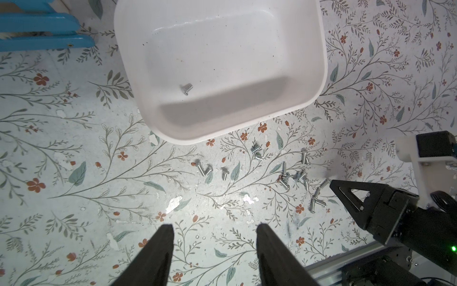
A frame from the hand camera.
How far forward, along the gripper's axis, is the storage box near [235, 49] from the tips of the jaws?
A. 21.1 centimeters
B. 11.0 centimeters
A
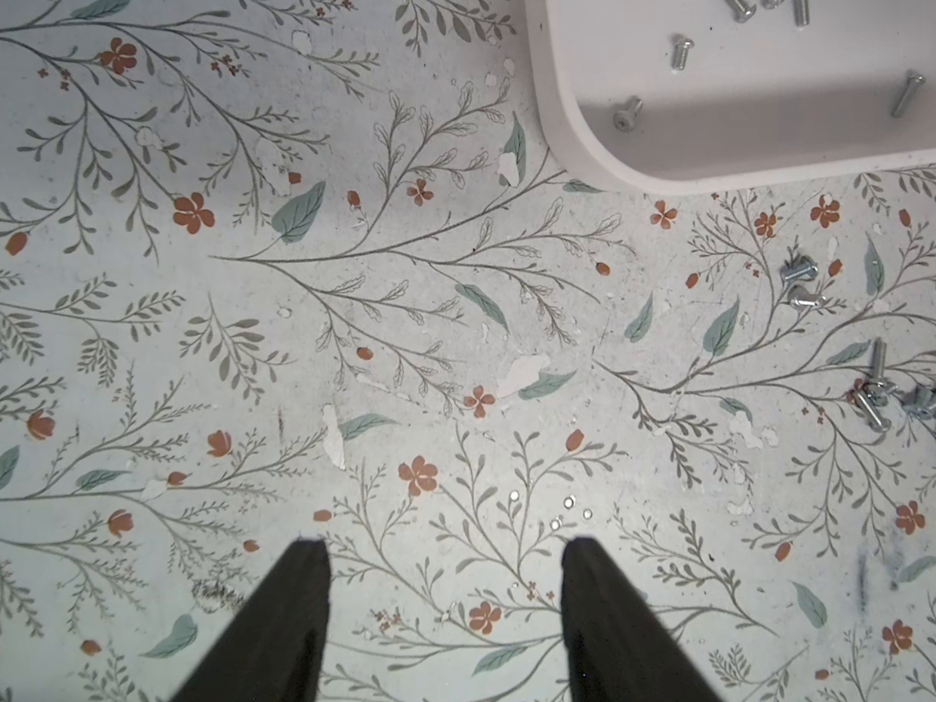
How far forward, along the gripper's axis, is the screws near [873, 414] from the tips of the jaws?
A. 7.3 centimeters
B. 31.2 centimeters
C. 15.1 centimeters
C
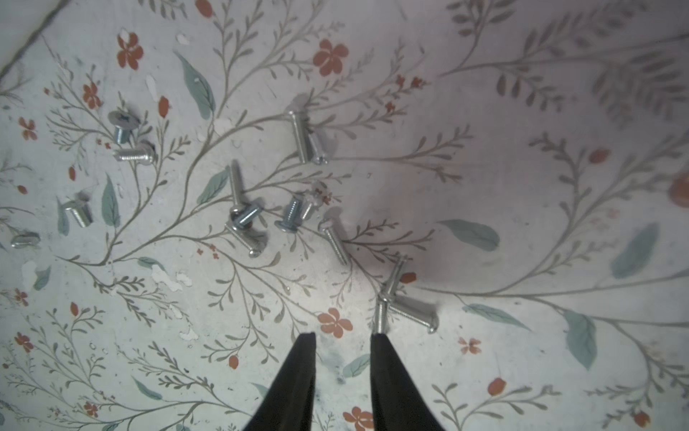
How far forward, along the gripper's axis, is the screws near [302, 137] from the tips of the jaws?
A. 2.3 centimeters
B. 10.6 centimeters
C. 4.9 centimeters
C
